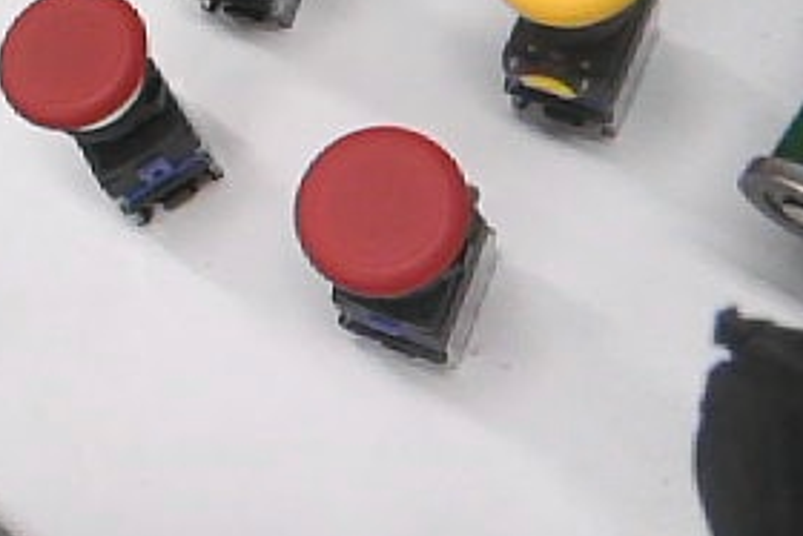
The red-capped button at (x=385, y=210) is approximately 4 cm in width.
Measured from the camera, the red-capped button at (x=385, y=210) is 30 cm away.
